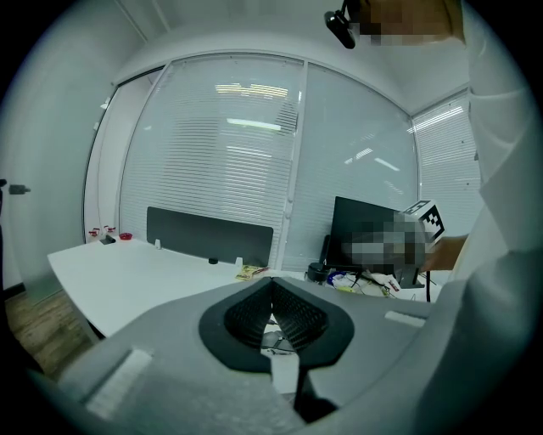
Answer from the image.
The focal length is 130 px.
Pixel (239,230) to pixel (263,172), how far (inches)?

Around 14.1 in, point to point.

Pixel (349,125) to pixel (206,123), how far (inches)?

Around 39.9 in, point to point.

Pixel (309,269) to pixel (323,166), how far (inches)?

Around 25.3 in, point to point.

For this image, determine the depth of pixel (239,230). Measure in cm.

That's 68.7 cm.

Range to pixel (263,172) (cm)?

Around 72.8 cm.

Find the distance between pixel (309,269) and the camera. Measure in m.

0.382 m.

